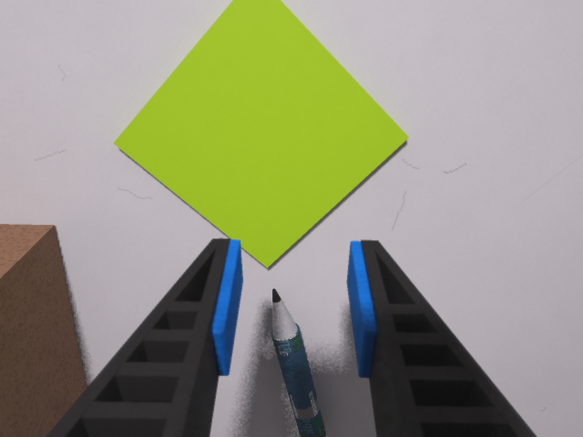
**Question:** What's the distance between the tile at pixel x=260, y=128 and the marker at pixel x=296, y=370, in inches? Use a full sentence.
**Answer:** The straight-line distance between the tile at pixel x=260, y=128 and the marker at pixel x=296, y=370 is 3.9 in.

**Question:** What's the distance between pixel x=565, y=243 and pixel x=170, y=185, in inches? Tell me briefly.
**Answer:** The straight-line distance between pixel x=565, y=243 and pixel x=170, y=185 is 6.0 in.

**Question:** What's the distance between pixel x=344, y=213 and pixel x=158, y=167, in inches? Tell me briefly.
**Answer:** The straight-line distance between pixel x=344, y=213 and pixel x=158, y=167 is 2.7 in.

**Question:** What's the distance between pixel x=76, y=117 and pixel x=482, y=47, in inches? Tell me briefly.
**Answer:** The straight-line distance between pixel x=76, y=117 and pixel x=482, y=47 is 5.4 in.

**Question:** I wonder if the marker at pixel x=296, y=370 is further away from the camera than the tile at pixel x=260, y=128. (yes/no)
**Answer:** Yes

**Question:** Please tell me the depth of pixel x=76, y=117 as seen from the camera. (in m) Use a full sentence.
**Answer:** From the viewpoint of this photo, pixel x=76, y=117 is 0.157 m away.

